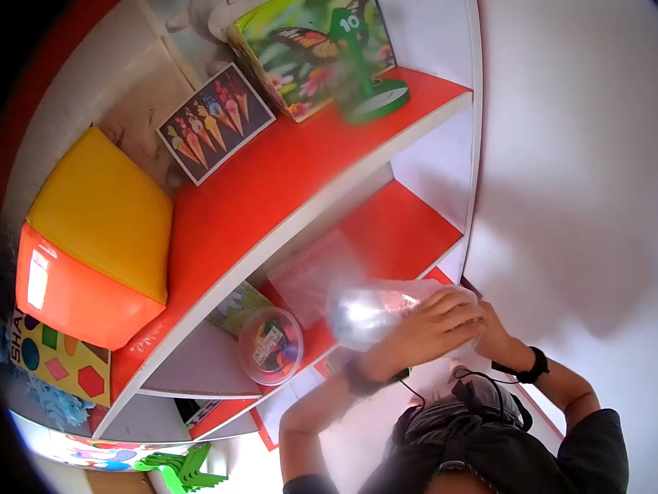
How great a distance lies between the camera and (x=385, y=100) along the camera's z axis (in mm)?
235

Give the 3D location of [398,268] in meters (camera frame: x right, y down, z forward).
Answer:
(0.152, 0.046, 0.543)

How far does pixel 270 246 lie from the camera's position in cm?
23.0

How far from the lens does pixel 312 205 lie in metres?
0.23

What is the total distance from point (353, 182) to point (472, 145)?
0.20m

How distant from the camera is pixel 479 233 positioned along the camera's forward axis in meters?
0.54

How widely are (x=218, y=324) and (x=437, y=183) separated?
597 millimetres

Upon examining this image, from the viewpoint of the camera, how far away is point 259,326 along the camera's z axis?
572 mm

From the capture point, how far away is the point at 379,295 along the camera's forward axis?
0.32 m

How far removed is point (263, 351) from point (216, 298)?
320 millimetres

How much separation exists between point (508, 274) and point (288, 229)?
54.5 centimetres

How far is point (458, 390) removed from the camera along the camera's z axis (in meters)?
0.41

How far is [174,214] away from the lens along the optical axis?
13.06 inches

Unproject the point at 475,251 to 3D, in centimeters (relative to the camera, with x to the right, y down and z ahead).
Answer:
(40.1, 0.7, 61.2)

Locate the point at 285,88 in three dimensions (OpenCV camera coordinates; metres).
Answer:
(-0.059, -0.190, 0.259)

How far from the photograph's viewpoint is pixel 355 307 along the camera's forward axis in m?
0.34
